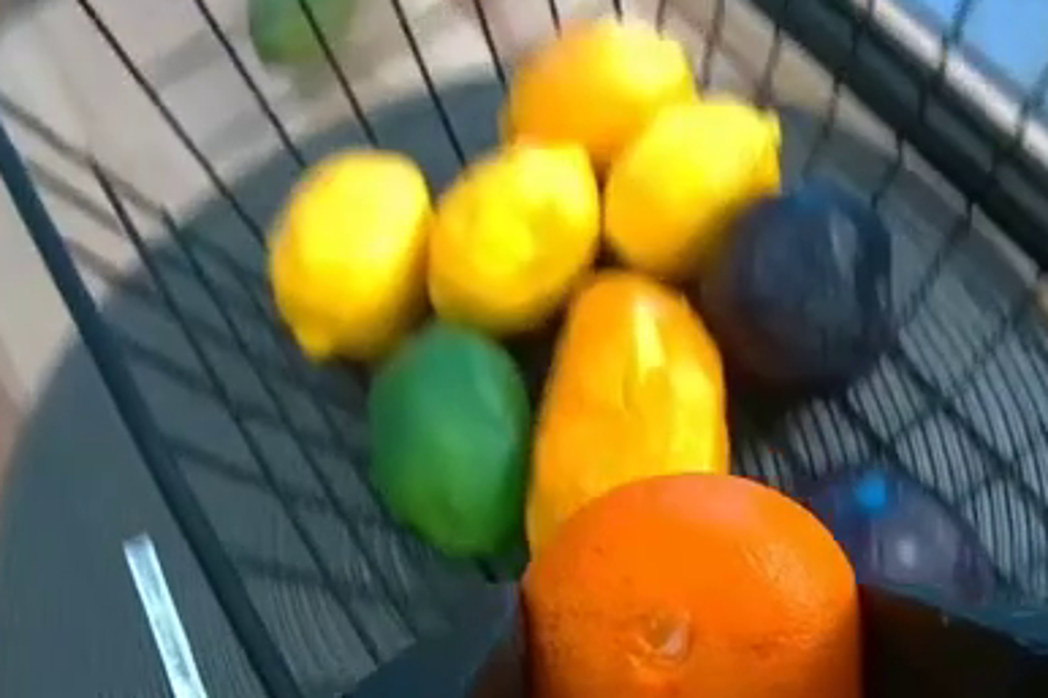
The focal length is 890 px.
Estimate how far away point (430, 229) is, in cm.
28.6
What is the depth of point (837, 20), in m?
0.35
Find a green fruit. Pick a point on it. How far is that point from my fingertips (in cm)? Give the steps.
Where the fingertips would meet: pixel (698, 618), depth ≈ 10.9 cm
Green fruit: pixel (446, 406), depth ≈ 25.1 cm
Forward = object depth − fingertip depth = 25.1 − 10.9 = 14.2 cm
Right of the fingertips ≈ -5.8 cm
Down from the fingertips ≈ -3.6 cm
Distance = √(forward² + right² + down²) = √(14.2² + (-5.8)² + (-3.6)²) = 15.8 cm
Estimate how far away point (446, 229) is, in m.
0.28
